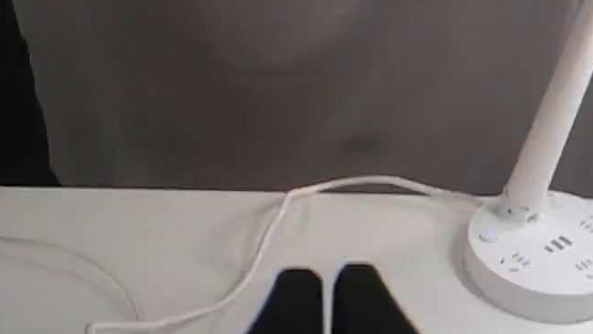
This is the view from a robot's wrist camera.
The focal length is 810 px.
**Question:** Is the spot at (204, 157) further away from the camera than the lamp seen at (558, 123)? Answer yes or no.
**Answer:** yes

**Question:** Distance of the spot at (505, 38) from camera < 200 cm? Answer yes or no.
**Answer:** yes

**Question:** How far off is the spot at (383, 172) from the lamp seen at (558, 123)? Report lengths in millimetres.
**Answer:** 1044

